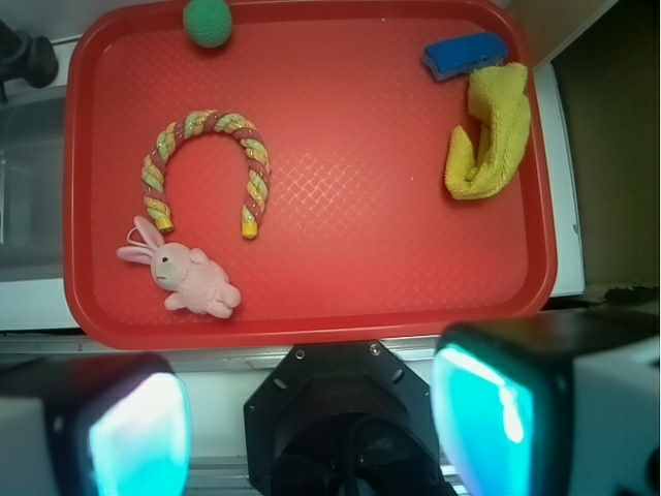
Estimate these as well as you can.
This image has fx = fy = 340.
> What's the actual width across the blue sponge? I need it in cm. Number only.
3.2
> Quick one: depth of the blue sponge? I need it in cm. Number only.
28.9
